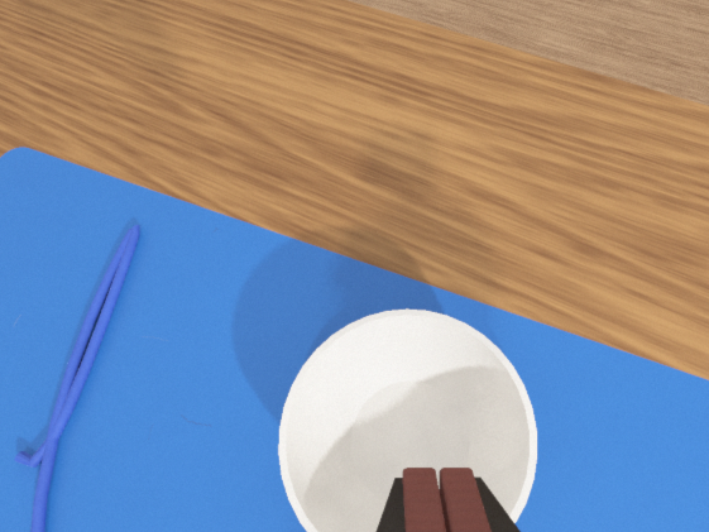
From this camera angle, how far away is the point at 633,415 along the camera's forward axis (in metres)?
0.23

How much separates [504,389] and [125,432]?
0.624 feet

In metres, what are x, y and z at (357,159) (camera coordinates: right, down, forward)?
(0.002, -0.069, 0.324)

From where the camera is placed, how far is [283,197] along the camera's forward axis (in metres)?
0.32

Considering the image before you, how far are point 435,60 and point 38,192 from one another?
0.28m

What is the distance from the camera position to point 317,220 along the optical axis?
0.31 metres

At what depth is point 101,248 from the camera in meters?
0.32

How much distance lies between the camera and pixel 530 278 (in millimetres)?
270

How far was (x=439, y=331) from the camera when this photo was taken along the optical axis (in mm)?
234

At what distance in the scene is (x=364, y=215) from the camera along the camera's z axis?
0.30 metres

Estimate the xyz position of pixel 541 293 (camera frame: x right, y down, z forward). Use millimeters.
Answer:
(103, 15, 265)

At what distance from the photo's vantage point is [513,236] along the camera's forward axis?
283 mm

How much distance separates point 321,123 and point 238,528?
24.4 centimetres

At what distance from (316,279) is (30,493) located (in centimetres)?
17.1

